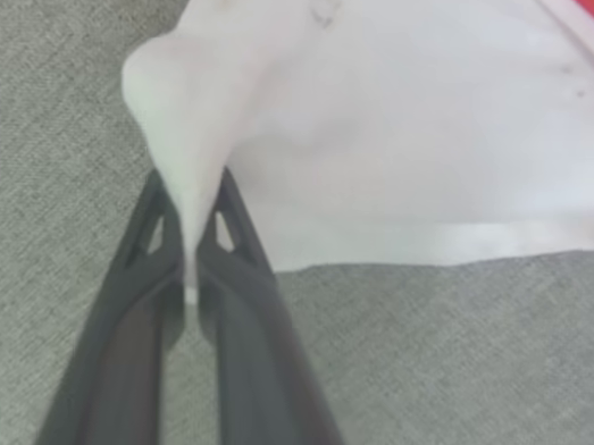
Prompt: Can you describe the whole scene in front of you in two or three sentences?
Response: My dark gripper reaches in from the bottom left, with its tips at a bunched part of a thin white sheet of soft material. The sheet spreads out to the right over a grey, textured surface. A bit of red shows in the top right corner.

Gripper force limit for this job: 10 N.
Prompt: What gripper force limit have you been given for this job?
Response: 10 N

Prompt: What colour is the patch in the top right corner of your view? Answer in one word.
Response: Red

Prompt: Tell me the distance from the viewpoint to point (554, 131). (Unit: inches)
Response: 5 inches

Prompt: From where this photo was taken, how far away is point (306, 309) (inches)?
Response: 6 inches

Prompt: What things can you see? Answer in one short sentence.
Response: I can see my gripper's fingers, a white cloth-like sheet, a grey textured surface and a bit of something red.

Prompt: So is the point near (400, 89) further from the camera than 2.1 inches, would you say? True or false?
Response: true

